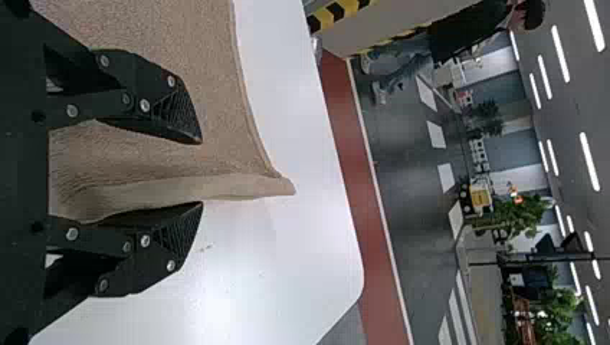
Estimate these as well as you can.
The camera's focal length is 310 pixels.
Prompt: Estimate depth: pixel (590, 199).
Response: 23.8 ft

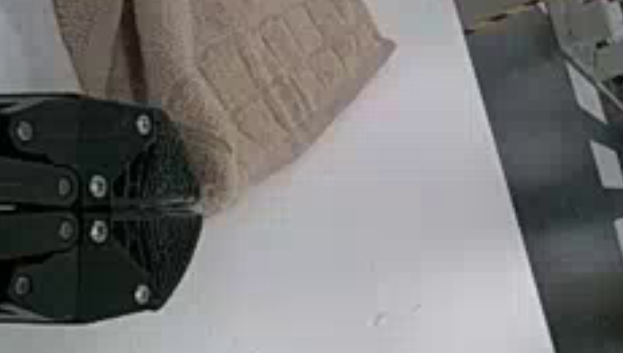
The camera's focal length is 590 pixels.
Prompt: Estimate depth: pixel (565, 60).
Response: 20.8 ft

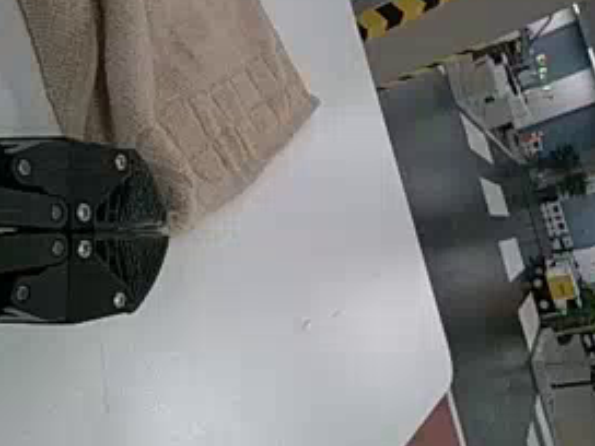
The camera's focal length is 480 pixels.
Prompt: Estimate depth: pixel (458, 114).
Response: 21.0 ft

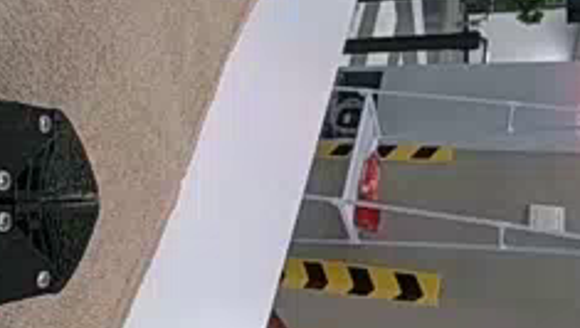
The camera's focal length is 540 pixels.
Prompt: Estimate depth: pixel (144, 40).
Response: 0.9 ft

